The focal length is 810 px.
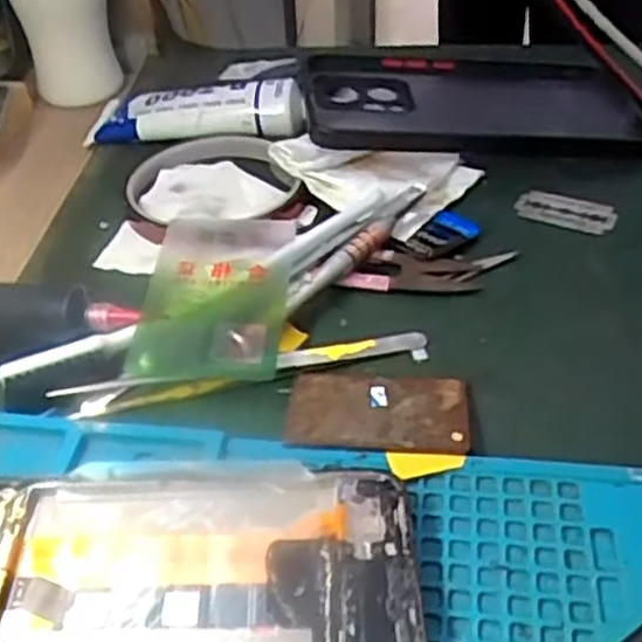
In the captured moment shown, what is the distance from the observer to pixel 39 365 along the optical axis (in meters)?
0.29

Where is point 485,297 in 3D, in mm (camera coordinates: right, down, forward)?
(65, -9, 321)

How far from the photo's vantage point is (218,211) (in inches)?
14.94

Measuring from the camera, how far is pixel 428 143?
37.7 cm

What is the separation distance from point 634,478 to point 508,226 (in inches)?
5.45

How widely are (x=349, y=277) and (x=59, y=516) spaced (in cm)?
14.7

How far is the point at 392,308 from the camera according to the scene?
0.32 m

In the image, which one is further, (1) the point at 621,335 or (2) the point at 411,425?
(1) the point at 621,335

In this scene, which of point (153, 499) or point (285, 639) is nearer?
point (285, 639)

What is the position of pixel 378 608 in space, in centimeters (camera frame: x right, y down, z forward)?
(1.5, 7.5, 21.2)

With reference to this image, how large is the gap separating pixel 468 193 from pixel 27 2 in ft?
0.85

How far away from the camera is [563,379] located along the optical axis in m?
0.29

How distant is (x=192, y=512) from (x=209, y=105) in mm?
244

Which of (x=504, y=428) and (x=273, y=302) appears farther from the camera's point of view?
(x=273, y=302)

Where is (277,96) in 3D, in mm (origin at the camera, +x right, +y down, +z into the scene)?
(-22, -113, 412)

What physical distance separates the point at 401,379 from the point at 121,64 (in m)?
0.31

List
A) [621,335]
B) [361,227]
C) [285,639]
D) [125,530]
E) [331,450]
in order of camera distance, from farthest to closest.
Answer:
[361,227] > [621,335] > [331,450] > [125,530] > [285,639]

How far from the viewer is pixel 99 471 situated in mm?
243

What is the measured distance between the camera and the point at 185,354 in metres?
0.29

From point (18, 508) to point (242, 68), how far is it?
1.055 ft

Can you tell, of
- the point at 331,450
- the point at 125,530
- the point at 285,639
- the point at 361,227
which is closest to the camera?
the point at 285,639

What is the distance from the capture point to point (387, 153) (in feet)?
1.26

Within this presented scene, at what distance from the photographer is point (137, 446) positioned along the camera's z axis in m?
0.27
